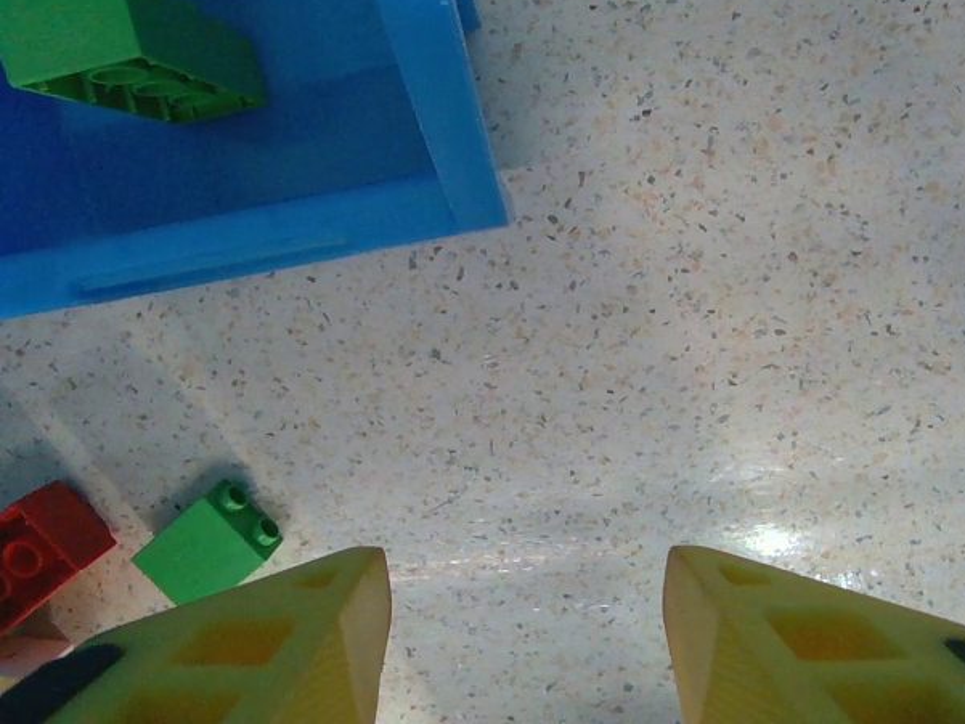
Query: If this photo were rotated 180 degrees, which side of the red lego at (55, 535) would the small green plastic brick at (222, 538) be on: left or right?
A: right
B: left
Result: B
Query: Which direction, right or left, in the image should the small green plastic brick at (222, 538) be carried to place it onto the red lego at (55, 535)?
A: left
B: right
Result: A
